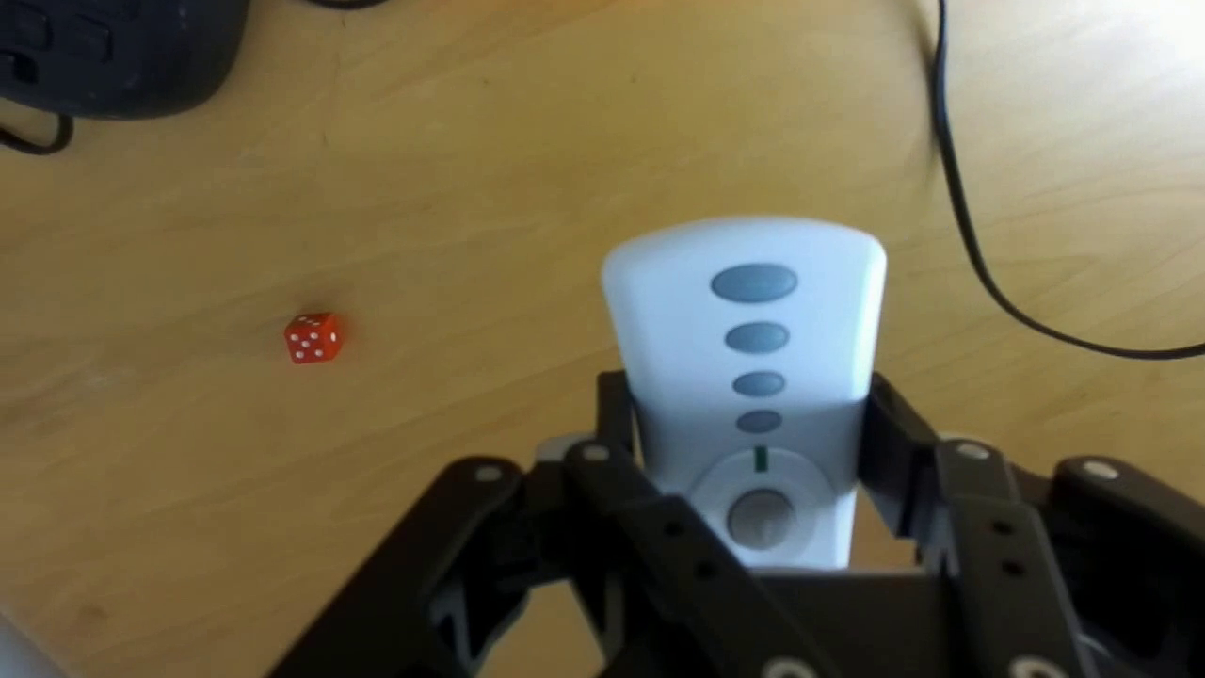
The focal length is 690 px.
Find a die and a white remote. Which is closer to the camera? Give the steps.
Die: at (313, 339), depth ≈ 26.8 cm
White remote: at (753, 363), depth ≈ 14.3 cm
Comparison: 14.3 < 26.8
Answer: white remote
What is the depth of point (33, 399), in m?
0.288
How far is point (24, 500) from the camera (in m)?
0.310
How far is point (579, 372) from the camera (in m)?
0.301
